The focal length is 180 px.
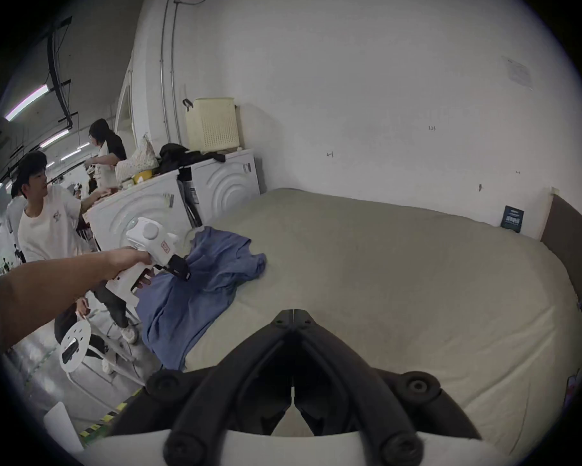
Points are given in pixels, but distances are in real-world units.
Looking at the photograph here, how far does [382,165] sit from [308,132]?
0.55m

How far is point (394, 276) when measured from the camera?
0.47 meters

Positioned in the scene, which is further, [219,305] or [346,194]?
[346,194]

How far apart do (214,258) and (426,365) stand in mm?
709

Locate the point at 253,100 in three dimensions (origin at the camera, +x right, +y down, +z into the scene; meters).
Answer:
(-0.320, -1.104, 1.239)

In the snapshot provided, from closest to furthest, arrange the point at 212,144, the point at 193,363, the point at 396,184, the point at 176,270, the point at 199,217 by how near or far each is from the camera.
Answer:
the point at 193,363, the point at 176,270, the point at 396,184, the point at 199,217, the point at 212,144

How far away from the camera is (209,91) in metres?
1.44

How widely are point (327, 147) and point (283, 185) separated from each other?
0.51 m

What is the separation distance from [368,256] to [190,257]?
0.66 meters

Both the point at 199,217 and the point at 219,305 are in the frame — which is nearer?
the point at 219,305

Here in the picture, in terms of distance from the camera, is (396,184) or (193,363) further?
(396,184)

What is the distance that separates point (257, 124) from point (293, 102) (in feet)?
1.30

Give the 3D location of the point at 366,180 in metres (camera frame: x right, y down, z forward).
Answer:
(0.479, -0.334, 1.061)

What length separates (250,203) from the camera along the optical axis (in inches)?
46.20

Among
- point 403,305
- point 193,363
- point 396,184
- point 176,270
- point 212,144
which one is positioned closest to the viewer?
point 193,363

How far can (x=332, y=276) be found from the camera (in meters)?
0.51

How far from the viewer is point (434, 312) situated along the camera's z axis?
331mm

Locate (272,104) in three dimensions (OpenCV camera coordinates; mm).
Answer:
(-149, -985, 1174)

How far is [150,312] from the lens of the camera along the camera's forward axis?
44.1cm

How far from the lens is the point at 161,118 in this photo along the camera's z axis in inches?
50.47

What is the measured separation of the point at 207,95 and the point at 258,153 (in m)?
1.02

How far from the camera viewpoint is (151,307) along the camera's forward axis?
45.9cm

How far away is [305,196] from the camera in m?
1.17
